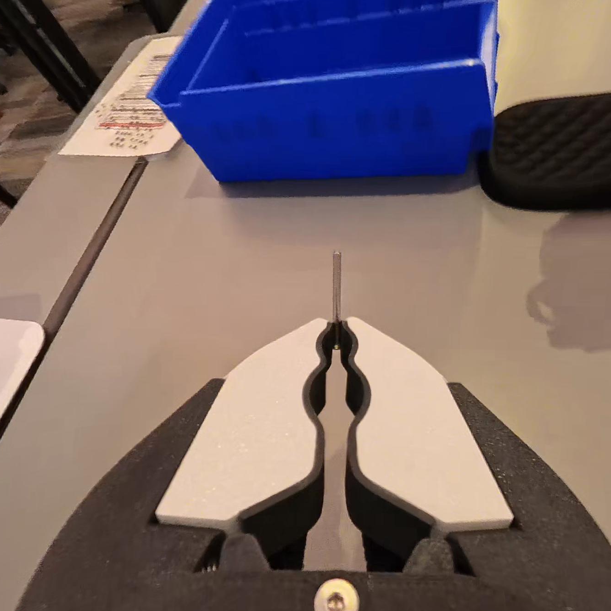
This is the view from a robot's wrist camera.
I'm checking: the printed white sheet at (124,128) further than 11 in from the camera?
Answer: Yes
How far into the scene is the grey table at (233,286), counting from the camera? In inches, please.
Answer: ~14.0 in
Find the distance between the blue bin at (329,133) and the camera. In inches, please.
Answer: ~13.6 in
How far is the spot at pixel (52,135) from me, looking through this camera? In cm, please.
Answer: ~233.0 cm
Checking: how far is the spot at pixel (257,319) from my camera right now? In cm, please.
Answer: ~32.6 cm
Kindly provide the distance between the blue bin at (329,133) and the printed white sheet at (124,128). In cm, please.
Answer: ~35.8 cm
